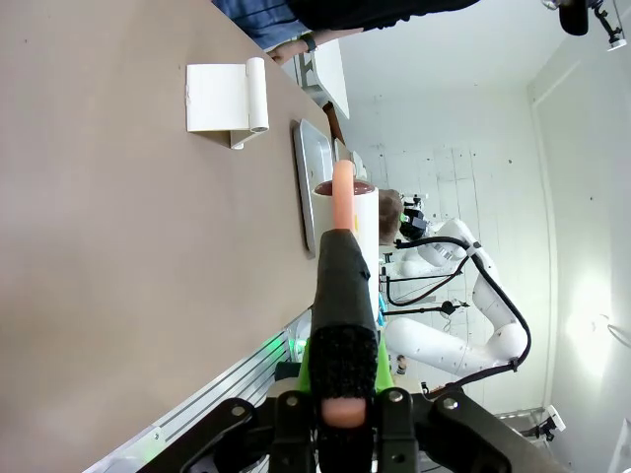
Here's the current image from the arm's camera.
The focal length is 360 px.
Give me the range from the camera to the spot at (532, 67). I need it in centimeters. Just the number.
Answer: 274.3
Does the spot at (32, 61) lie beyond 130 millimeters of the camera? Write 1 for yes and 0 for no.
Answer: 1
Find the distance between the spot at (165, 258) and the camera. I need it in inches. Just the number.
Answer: 15.3
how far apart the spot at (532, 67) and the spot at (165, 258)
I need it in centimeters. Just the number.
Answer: 370.5
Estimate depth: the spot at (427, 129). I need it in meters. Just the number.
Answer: 3.596
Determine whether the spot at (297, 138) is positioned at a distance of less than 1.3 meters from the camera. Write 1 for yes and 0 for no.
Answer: 1
